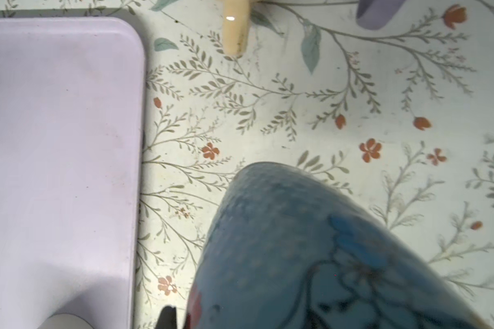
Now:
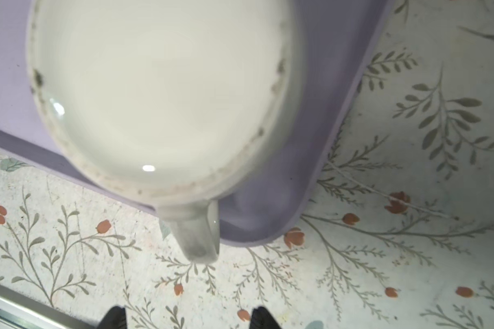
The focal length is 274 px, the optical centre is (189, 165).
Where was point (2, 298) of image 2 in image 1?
out of view
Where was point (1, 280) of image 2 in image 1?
out of view
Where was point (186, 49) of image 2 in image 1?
out of view
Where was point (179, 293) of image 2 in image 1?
out of view
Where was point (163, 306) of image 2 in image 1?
out of view
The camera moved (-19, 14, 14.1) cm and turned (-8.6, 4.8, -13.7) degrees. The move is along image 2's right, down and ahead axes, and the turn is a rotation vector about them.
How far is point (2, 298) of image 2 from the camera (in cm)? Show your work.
Same point in image 1: out of view, so can't triangulate
Depth by eye ~ 20.0 cm
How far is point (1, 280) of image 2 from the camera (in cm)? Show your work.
Same point in image 1: out of view, so can't triangulate
Depth by eye ~ 19.8 cm
